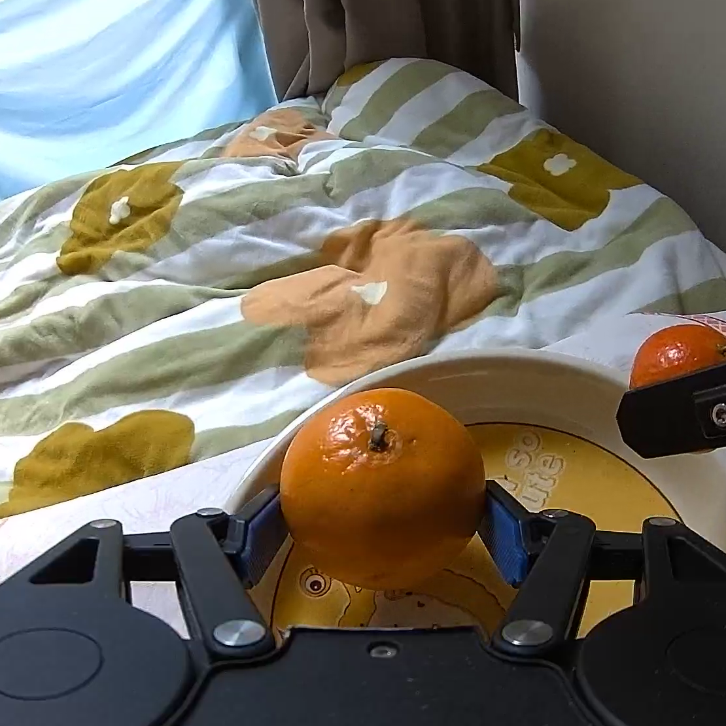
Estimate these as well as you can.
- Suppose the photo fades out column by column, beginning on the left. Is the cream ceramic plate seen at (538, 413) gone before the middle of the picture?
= no
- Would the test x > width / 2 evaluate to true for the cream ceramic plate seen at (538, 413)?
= yes
